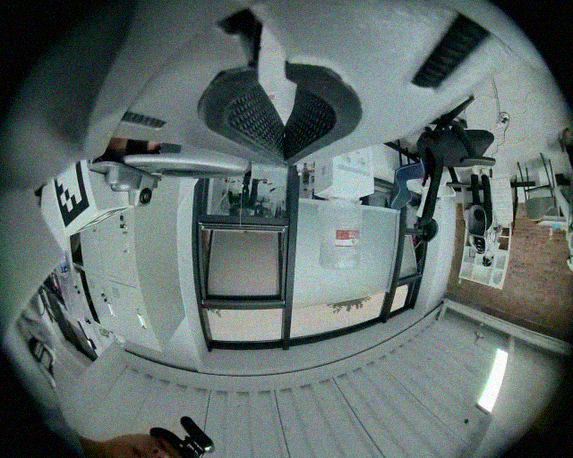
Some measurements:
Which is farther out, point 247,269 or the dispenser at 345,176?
Point 247,269
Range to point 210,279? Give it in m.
1.29 m
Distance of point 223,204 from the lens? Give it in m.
1.46 m
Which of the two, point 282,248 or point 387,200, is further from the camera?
Point 387,200
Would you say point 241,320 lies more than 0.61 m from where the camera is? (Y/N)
Y
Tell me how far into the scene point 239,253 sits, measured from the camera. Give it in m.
1.35 m
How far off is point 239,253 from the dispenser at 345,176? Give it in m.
1.18 m
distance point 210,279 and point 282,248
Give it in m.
0.84 m
